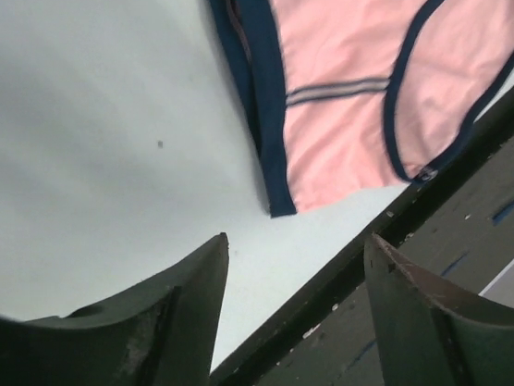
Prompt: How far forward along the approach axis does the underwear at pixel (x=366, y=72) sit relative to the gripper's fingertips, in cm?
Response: approximately 10.6 cm

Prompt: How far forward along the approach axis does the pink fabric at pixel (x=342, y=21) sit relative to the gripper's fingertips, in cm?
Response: approximately 11.2 cm

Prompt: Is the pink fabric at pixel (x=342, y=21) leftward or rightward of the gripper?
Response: right

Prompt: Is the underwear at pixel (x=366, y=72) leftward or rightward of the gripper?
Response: right

